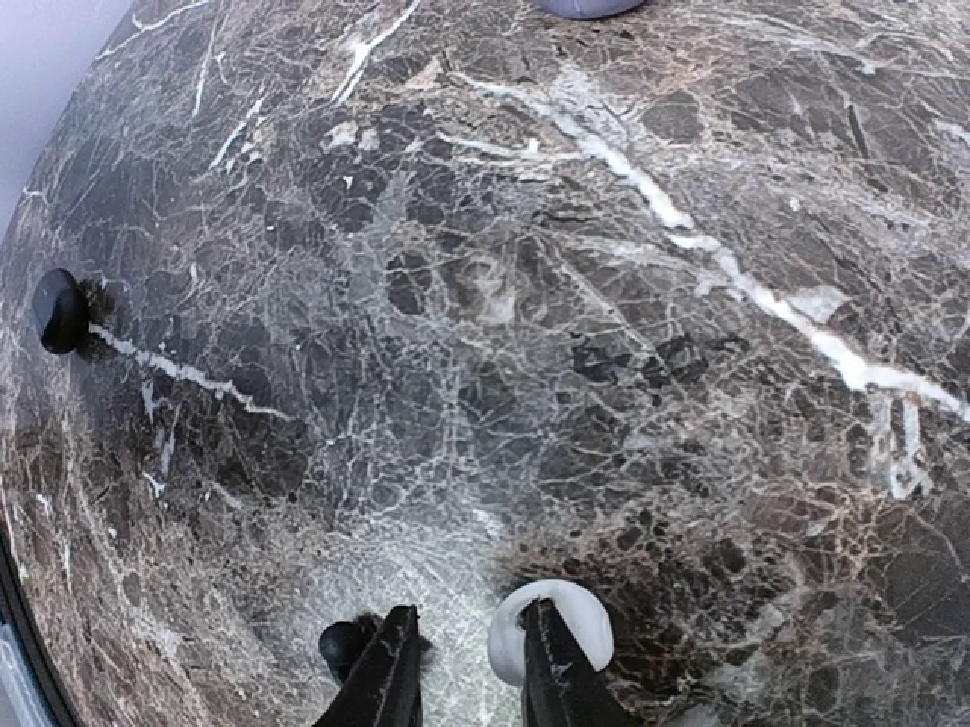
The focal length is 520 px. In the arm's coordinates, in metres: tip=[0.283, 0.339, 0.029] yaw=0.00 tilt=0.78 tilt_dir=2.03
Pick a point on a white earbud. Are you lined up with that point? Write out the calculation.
White earbud: at (585, 615)
Going straight down, the gripper lands at: (495, 614)
Error right in the image ≈ 0.020 m
Error up in the image ≈ 0.001 m
Image right, in the arm's axes = (cos(yaw), sin(yaw)) = (cos(0.00), sin(0.00)) = (1.000, 0.000)
Image up, in the arm's axes = (-sin(yaw), cos(yaw)) = (0.000, 1.000)
Move = error right × image right + error up × image up = 0.020 × (1.000, 0.000) + 0.001 × (0.000, 1.000) = (0.020, 0.001) m
Goal = tip + move = (0.283, 0.339) + (0.020, 0.001) = (0.303, 0.340) m
Distance to move = √(0.020² + 0.001²) = 0.02002 m
Lined up (within 0.02 m)? 0.02002 ≥ 0.02, so no
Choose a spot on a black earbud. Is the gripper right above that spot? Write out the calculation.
Black earbud: at (343, 644)
Going straight down, the gripper lands at: (495, 614)
Error right in the image ≈ -0.041 m
Error up in the image ≈ -0.013 m
Image right, in the arm's axes = (cos(yaw), sin(yaw)) = (cos(0.00), sin(0.00)) = (1.000, 0.000)
Image up, in the arm's axes = (-sin(yaw), cos(yaw)) = (0.000, 1.000)
Move = error right × image right + error up × image up = -0.041 × (1.000, 0.000) + (-0.013) × (0.000, 1.000) = (-0.041, -0.013) m
Goal = tip + move = (0.283, 0.339) + (-0.041, -0.013) = (0.242, 0.326) m
Distance to move = √((-0.041)² + (-0.013)²) = 0.043 m
Lined up (within 0.02 m)? 0.043 ≥ 0.02, so no
